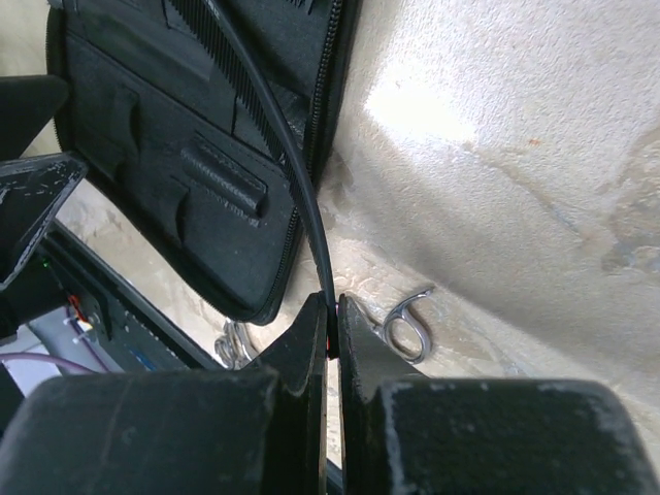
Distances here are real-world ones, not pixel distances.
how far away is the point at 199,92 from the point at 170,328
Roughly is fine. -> 25 cm
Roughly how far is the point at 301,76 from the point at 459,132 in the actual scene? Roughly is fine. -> 6 cm
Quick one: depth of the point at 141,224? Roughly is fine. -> 25 cm
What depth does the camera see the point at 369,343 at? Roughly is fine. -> 10 cm
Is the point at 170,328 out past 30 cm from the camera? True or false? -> true
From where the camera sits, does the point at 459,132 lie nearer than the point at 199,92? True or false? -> true
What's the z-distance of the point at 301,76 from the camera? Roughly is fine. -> 15 cm
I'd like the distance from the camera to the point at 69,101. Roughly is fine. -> 27 cm
